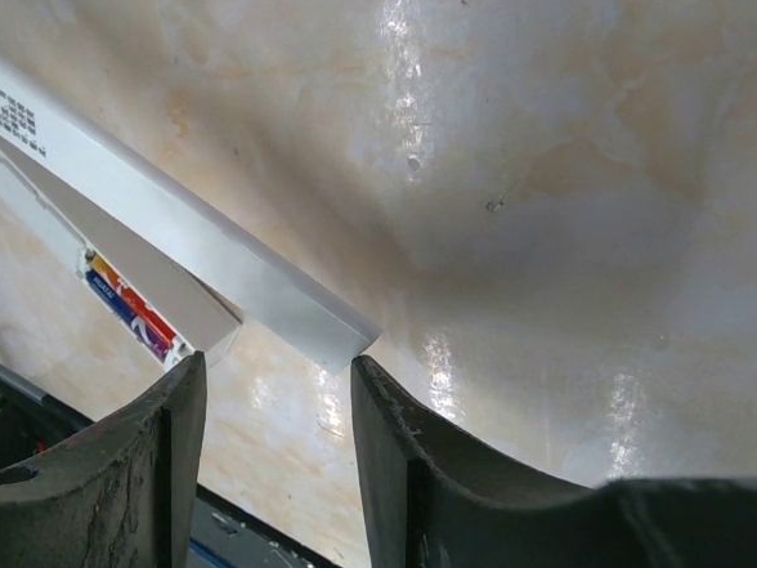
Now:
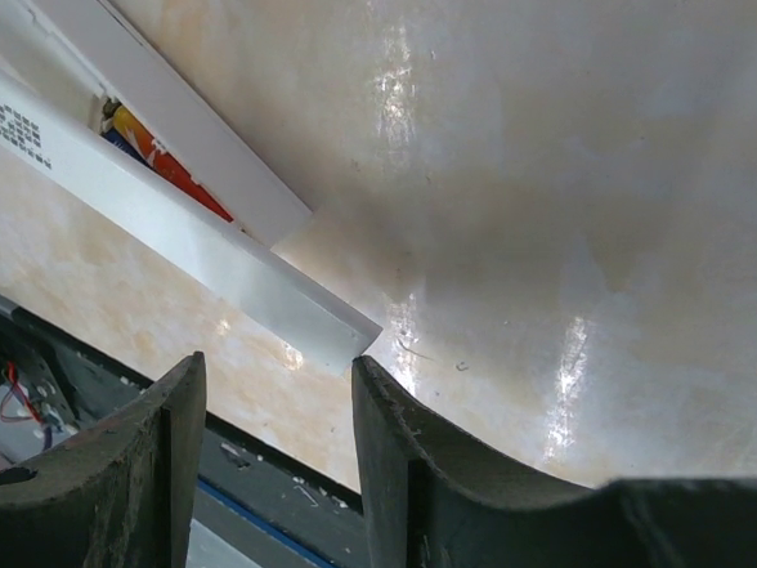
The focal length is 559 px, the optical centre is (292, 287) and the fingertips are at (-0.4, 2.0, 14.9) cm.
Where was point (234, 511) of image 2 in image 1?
out of view
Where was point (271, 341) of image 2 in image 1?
[238, 424]
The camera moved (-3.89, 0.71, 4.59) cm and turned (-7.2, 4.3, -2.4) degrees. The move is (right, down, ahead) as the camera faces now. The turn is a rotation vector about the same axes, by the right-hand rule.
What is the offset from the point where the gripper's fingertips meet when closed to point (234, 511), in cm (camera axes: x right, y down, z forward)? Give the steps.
In image 1: out of view, so can't triangulate
Depth by eye ≈ 31.4 cm
Right of the camera = (x - centre x) × depth / focal length = (234 - 292) × 31.4 / 559 = -3.3 cm
Down from the camera = (y - centre y) × depth / focal length = (511 - 287) × 31.4 / 559 = 12.6 cm
Offset = (right, down, depth) - fingertips = (-3.3, 12.6, 31.4) - (-0.4, 2.0, 14.9) = (-2.9, 10.6, 16.5) cm
Would closing now pinch that exact spot? no
